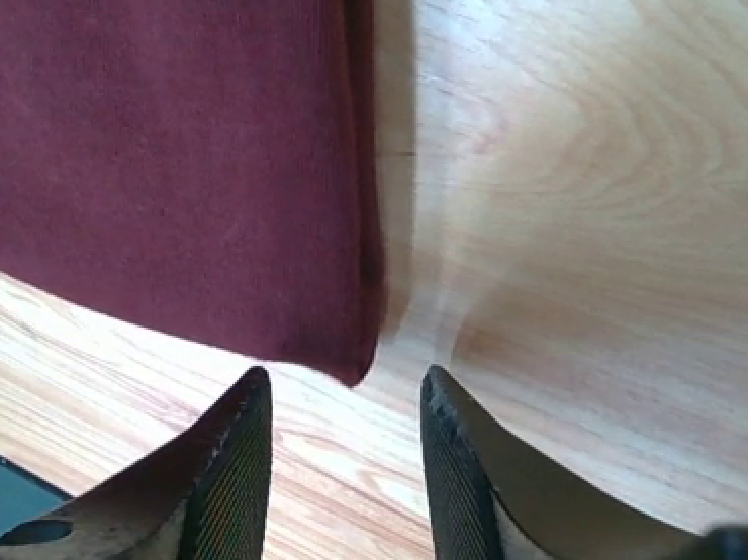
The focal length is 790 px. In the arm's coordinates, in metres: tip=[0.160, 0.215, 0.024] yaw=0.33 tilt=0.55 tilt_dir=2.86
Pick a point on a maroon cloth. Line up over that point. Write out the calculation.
Maroon cloth: at (49, 45)
Where the gripper would land: (362, 373)
Gap right in the image ≈ -0.063 m
Gap up in the image ≈ 0.057 m
Image right, in the arm's axes = (cos(yaw), sin(yaw)) = (cos(0.33), sin(0.33)) = (0.946, 0.324)
Image up, in the arm's axes = (-sin(yaw), cos(yaw)) = (-0.324, 0.946)
Move = gap right × image right + gap up × image up = -0.063 × (0.946, 0.324) + 0.057 × (-0.324, 0.946) = (-0.078, 0.034) m
Target = tip + move = (0.160, 0.215) + (-0.078, 0.034) = (0.082, 0.249) m
Distance to move = √((-0.078)² + 0.034²) = 0.085 m
Lined up already (within 0.02 m)? 0.085 ≥ 0.02, so no
